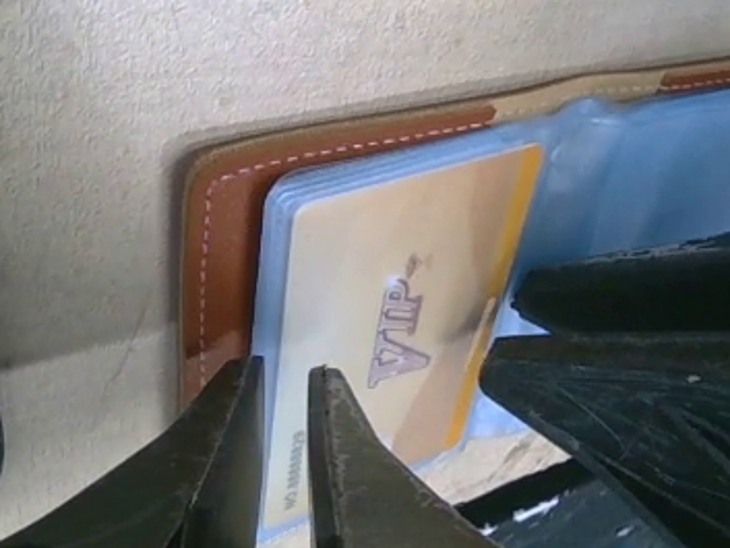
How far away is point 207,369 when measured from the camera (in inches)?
6.20

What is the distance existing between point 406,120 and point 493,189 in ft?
0.082

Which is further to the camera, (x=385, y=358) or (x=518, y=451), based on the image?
(x=518, y=451)

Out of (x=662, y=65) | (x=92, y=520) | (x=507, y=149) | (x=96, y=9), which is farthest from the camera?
(x=662, y=65)

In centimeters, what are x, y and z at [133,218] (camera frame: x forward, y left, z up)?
(13.7, 3.6, 0.9)

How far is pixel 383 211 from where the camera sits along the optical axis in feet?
0.505

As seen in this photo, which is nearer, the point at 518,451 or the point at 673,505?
the point at 673,505

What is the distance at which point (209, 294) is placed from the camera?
0.147 meters

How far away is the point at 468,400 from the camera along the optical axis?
207 millimetres

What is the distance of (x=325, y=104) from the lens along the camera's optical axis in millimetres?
143

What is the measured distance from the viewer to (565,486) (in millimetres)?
290

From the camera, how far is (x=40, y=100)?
11.6cm

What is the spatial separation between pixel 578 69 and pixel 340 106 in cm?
5.4

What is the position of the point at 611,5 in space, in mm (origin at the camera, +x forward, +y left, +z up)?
(165, -46, 50)

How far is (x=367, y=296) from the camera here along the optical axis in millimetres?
165

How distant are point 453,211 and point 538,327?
0.045 metres

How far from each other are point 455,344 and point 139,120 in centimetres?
8.9

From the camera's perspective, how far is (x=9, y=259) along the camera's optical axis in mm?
129

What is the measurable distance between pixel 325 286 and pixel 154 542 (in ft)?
0.276

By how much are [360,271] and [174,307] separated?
33 millimetres

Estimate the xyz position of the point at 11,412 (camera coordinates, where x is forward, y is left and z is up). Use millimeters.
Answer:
(148, 59, -23)

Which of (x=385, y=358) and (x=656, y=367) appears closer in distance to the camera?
(x=656, y=367)

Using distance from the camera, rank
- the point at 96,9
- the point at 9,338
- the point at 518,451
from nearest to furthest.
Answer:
the point at 96,9, the point at 9,338, the point at 518,451
